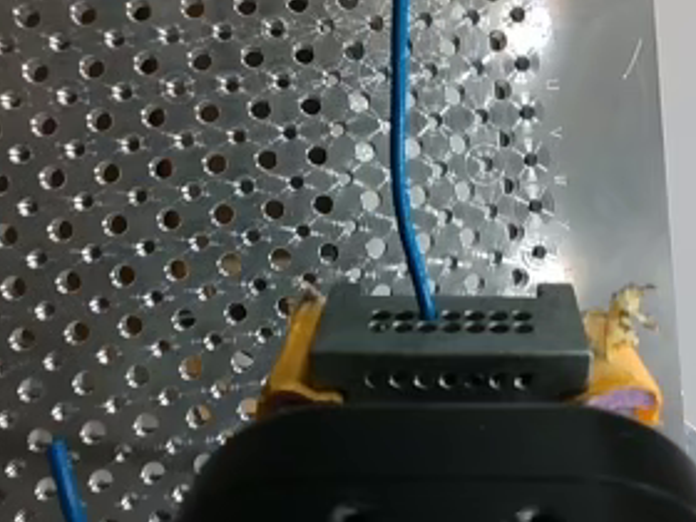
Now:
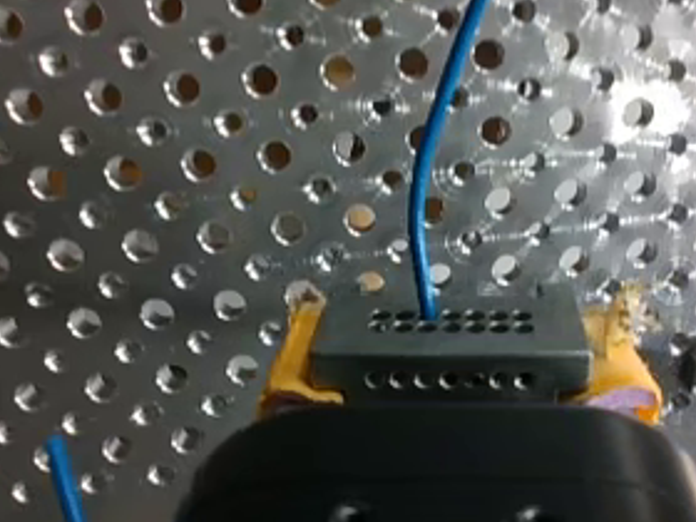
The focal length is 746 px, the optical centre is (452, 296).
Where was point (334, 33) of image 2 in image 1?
[123, 254]
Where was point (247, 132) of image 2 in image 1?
[59, 318]
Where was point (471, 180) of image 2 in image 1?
[220, 348]
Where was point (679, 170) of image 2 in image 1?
hidden
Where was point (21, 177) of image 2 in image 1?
out of view
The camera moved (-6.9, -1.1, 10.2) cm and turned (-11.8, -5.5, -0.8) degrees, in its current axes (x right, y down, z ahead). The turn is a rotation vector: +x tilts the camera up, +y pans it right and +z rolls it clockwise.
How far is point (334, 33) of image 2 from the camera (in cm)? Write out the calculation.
Match in image 1: (123, 254)
Lens distortion: small
Corrected for the turn = (123, 254) rotated by (11.8, 5.5, 0.8) degrees = (198, 96)
Shift in x = 198 - 334 = -136 px
Pixels from centre = 198 - 452 = -254 px
Depth = (focal length * move right - pixels from centre * move ahead) / shift = (746 * (-6.9) - (-254) * 10.2) / (-136) = (-5147.4 - (-2590.8)) / (-136) = -2556.6 / (-136) = 18.8 cm
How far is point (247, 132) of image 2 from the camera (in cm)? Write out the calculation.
Match in image 1: (59, 318)
Lens distortion: small
Corrected for the turn = (59, 318) rotated by (11.8, 5.5, 0.8) degrees = (142, 160)
Shift in x = 142 - 247 = -105 px
Pixels from centre = 142 - 452 = -310 px
Depth = (focal length * move right - pixels from centre * move ahead) / shift = (746 * (-6.9) - (-310) * 10.2) / (-105) = (-5147.4 - (-3162)) / (-105) = -1985.4 / (-105) = 18.9 cm
